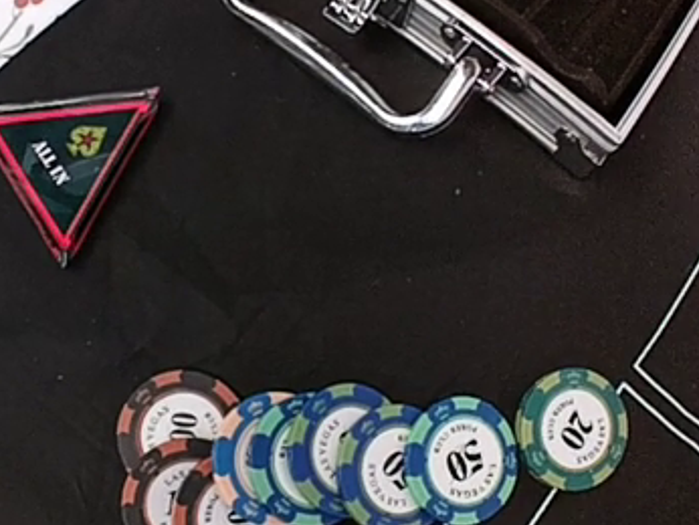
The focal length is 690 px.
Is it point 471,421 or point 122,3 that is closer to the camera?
point 471,421

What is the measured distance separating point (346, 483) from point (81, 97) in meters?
0.155

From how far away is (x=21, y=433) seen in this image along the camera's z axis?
18.8cm

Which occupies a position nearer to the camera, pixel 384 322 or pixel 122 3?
pixel 384 322

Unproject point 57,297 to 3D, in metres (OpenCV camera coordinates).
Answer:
(-0.092, 0.012, 0.203)

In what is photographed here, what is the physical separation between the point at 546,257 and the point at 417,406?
70 mm

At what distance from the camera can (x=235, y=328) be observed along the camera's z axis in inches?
8.26

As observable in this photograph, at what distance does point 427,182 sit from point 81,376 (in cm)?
13.1

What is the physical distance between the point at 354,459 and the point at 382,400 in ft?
0.072

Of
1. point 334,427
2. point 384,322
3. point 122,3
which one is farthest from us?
point 122,3

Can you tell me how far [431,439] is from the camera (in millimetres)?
202

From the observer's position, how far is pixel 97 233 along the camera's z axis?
0.694 feet

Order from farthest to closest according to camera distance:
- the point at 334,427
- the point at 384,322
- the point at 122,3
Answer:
the point at 122,3, the point at 384,322, the point at 334,427

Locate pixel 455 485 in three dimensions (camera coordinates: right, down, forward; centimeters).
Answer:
(3.3, 6.7, 20.0)

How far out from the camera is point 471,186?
0.781 feet

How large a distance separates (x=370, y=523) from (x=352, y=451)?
0.073ft

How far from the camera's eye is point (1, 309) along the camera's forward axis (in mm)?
198

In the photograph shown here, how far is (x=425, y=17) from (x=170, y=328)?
0.138 metres

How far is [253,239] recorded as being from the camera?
0.721 feet

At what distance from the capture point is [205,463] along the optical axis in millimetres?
186

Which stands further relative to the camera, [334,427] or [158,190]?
[158,190]

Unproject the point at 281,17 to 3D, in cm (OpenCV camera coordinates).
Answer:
(-2.4, -9.2, 24.7)

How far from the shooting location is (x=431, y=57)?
0.819ft
